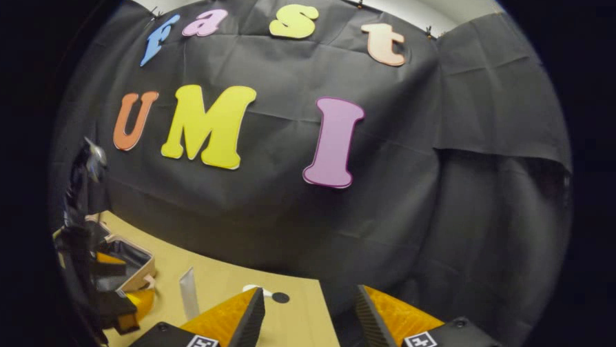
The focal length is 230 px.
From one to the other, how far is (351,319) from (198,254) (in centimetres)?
70.6

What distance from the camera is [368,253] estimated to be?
762 millimetres

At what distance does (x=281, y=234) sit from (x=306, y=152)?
32.8 centimetres

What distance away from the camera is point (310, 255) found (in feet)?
2.474

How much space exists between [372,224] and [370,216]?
0.034 metres

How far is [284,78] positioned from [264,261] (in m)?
0.744

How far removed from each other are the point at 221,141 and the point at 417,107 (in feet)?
2.455

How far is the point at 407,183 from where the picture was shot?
78.8cm

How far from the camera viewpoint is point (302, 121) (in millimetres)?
738

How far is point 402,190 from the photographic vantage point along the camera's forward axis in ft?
2.579

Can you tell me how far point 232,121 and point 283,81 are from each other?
0.770 feet

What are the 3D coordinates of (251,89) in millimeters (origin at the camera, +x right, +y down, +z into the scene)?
(-193, -342, 734)

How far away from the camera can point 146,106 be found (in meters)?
0.710

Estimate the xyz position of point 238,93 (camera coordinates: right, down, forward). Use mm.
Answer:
(-237, -328, 732)

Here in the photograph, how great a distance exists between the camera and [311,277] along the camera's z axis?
0.756 meters

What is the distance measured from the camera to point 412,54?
0.782 meters

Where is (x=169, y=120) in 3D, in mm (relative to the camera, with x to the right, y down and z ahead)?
(-518, -253, 727)

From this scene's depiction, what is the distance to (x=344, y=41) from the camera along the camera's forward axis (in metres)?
0.752
